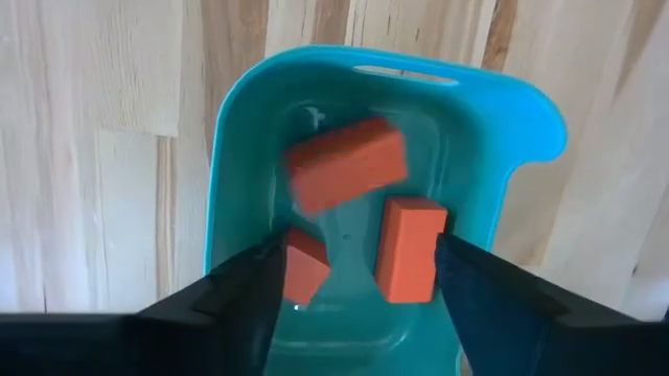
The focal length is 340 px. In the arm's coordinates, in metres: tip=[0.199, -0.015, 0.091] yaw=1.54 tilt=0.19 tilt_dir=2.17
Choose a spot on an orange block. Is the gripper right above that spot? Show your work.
Orange block: at (347, 162)
Spot straight below the gripper: (336, 196)
Gap right in the picture ≈ 0.005 m
Gap up in the picture ≈ 0.018 m
Picture right, in the arm's axes = (cos(yaw), sin(yaw)) = (cos(1.54), sin(1.54)) = (0.031, 1.000)
Picture up, in the arm's axes = (-sin(yaw), cos(yaw)) = (-1.000, 0.031)
Move = gap right · picture right + gap up · picture up = 0.005 · (0.031, 1.000) + 0.018 · (-1.000, 0.031) = (-0.018, 0.006) m
New position = tip + move = (0.199, -0.015) + (-0.018, 0.006) = (0.181, -0.009) m
Length of the move = √((-0.018)² + 0.006²) = 0.019 m
Lined up (within 0.02 m)? 0.019 < 0.02, so yes
